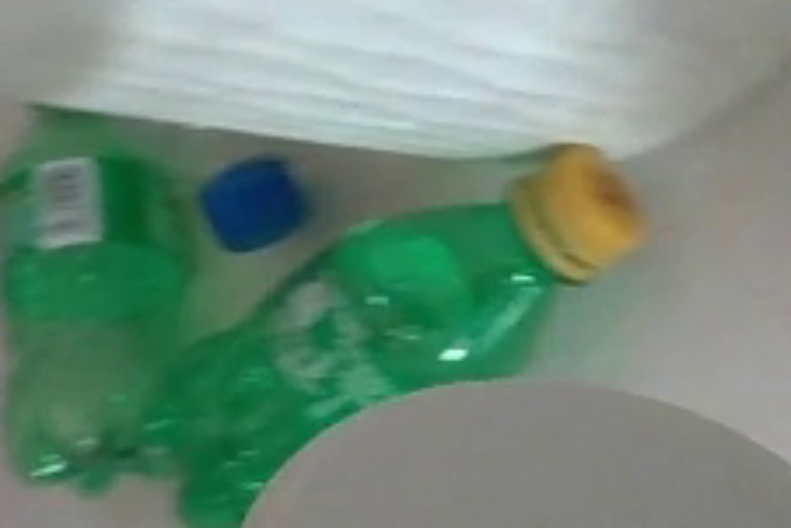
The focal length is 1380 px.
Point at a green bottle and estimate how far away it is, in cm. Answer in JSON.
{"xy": [89, 222], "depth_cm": 43.8}
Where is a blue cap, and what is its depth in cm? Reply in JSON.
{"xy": [253, 204], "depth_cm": 42.1}
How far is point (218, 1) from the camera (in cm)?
22.0
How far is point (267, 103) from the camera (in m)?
0.272
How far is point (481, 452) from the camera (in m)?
0.086
